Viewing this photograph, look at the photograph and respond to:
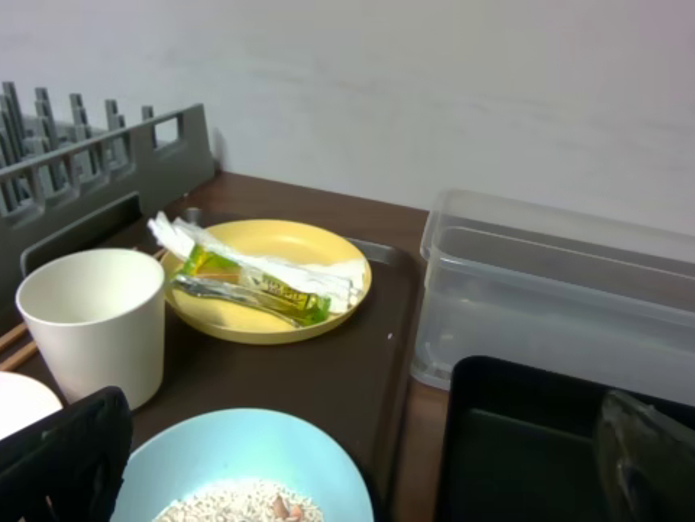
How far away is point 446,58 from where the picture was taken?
0.533 metres

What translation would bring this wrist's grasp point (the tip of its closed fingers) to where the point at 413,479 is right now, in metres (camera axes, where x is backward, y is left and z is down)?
(-0.181, -0.037, 0.094)

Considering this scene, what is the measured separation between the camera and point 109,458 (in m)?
0.092

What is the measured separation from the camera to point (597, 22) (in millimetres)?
479

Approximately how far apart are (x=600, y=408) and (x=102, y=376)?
30.9cm

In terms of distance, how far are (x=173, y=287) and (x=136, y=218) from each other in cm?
15.0

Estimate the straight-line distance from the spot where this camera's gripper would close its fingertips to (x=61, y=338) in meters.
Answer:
0.214

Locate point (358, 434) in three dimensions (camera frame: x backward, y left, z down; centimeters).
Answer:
(-30.0, -0.7, 11.0)

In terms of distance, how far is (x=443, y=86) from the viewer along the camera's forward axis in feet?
1.795

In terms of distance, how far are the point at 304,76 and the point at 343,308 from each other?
1.096 ft

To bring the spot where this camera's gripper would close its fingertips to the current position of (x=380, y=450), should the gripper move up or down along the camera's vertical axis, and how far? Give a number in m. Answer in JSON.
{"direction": "down", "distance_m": 0.082}

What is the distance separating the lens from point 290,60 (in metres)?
0.578

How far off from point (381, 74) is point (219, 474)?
46.9 cm

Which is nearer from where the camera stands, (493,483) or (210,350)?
(493,483)

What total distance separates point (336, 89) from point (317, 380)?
1.262ft

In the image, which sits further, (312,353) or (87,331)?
(312,353)

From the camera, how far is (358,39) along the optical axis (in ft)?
1.798

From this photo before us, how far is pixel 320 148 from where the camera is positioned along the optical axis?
620 millimetres

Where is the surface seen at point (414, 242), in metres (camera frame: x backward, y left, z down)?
(-0.542, -0.078, -0.021)

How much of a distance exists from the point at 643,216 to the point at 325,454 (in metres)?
0.508

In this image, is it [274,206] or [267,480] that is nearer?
[267,480]

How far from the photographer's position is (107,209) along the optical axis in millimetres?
467

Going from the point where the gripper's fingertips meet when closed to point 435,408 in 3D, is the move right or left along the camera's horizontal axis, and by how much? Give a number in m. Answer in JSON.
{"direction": "right", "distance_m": 0.059}

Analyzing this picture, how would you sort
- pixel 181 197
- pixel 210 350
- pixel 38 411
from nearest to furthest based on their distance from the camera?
pixel 38 411 → pixel 210 350 → pixel 181 197

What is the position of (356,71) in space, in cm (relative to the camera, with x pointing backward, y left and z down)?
(-56.5, -1.1, -22.8)

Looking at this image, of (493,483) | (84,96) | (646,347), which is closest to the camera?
(493,483)

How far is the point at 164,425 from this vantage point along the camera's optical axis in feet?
0.959
